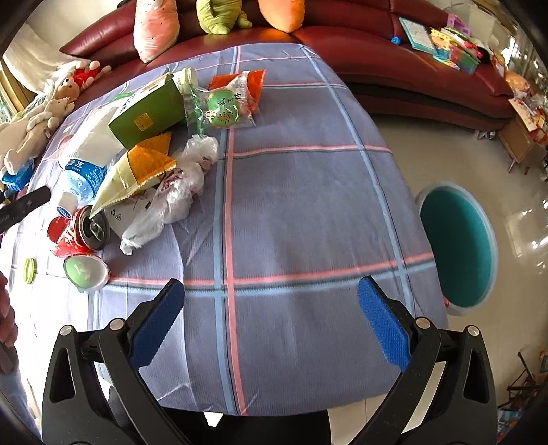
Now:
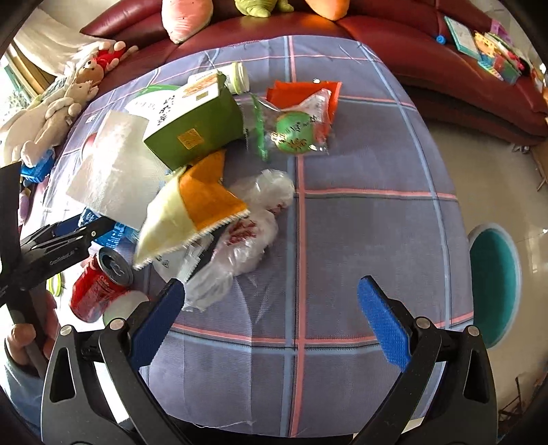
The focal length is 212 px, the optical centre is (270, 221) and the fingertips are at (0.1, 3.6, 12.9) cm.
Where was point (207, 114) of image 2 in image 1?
[156, 101]
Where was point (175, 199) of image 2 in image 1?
[124, 162]
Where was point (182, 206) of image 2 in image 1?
[128, 166]
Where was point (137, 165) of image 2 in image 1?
[102, 147]
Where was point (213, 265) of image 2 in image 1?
[150, 210]
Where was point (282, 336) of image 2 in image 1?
[211, 277]
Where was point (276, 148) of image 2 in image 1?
[209, 124]
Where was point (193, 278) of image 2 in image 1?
[135, 223]
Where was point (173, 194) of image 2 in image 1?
[123, 159]
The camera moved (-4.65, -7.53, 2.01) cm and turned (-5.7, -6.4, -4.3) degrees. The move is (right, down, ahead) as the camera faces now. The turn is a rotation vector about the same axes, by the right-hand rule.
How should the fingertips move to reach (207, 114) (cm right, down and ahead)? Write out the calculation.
Same point in image 1: (156, 101)
Lens distortion: too large to triangulate
Depth ≈ 18.0 cm
Right of the camera ≈ -6.1 cm
Down from the camera ≈ -10.3 cm
Offset = (right, down, depth) - fingertips = (-6.1, -10.3, 18.0) - (0.1, 3.6, 12.9) = (-6.2, -13.9, 5.1) cm
Between the fingers? no
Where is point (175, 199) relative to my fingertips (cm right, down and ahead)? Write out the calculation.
Same point in image 1: (124, 162)
Lens distortion: too large to triangulate
Depth ≈ 16.2 cm
Right of the camera ≈ -7.8 cm
Down from the camera ≈ -1.8 cm
Offset = (right, down, depth) - fingertips = (-7.8, -1.8, 16.2) - (0.1, 3.6, 12.9) = (-7.9, -5.4, 3.3) cm
Between the fingers? no
